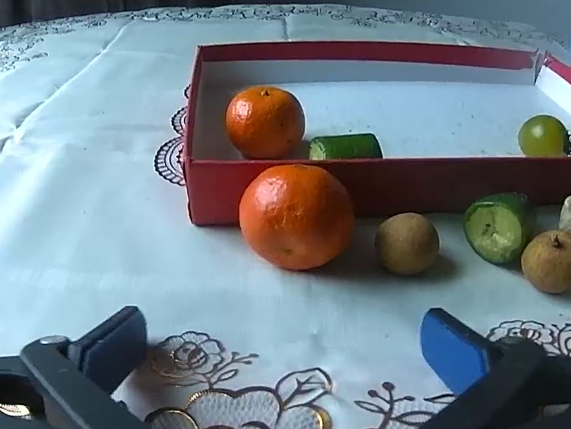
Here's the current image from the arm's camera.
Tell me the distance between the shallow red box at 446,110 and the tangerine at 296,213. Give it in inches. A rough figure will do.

9 in.

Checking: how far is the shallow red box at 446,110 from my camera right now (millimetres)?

337 mm.

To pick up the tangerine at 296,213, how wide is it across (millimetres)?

44 mm.

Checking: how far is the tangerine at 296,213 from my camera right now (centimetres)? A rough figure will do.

17 cm.

